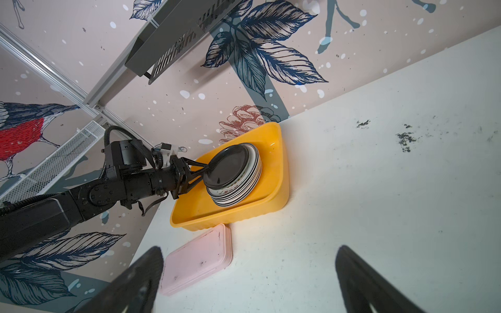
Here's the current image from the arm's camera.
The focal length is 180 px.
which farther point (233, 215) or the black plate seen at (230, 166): The black plate seen at (230, 166).
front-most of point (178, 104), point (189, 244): Point (189, 244).
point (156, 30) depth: 33 centimetres.
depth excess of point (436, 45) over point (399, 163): 11 centimetres.
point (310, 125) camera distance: 51 centimetres.
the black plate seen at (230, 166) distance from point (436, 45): 57 centimetres.
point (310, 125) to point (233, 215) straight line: 32 centimetres.
